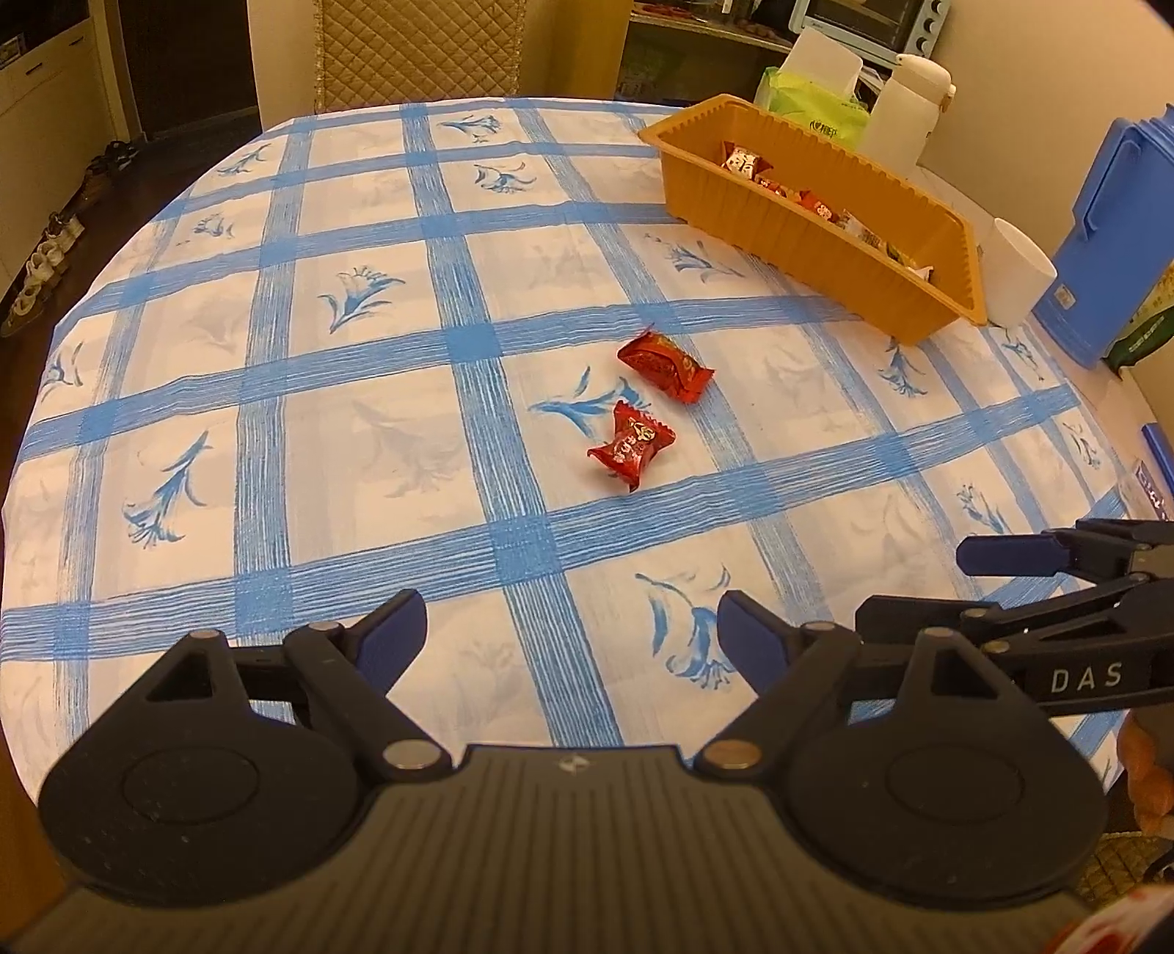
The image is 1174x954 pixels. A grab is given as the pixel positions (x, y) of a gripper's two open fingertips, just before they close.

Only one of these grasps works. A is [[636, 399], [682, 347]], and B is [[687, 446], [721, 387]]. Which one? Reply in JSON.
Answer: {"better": "A", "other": "slips"}

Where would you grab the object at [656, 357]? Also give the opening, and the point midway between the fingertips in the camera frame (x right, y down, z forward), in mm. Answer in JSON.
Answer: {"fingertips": [[641, 327], [711, 423]], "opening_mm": 72, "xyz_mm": [54, -48, 284]}

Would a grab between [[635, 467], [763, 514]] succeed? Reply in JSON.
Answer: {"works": false, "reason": "finger_hits_object"}

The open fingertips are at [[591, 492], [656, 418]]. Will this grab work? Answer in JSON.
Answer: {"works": true}

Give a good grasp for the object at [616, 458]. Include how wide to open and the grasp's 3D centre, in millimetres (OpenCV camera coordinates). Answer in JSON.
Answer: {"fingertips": [[582, 427], [668, 481]], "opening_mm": 47, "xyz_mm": [24, -5, 251]}

